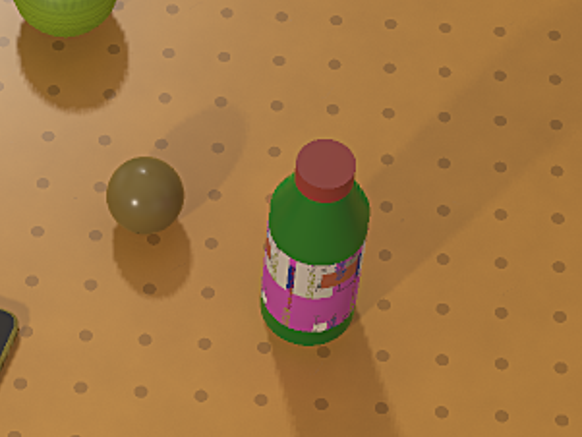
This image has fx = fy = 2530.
What's the camera depth reading for the ball at (145,196) in m?
1.36 m
What's the camera depth reading for the bottle at (314,246) in m?
1.28 m
What's the camera depth reading for point (93,205) in m?
1.40 m
What's the camera depth reading for point (399,60) in m?
1.47 m
What's the camera depth reading for point (113,383) in m?
1.34 m
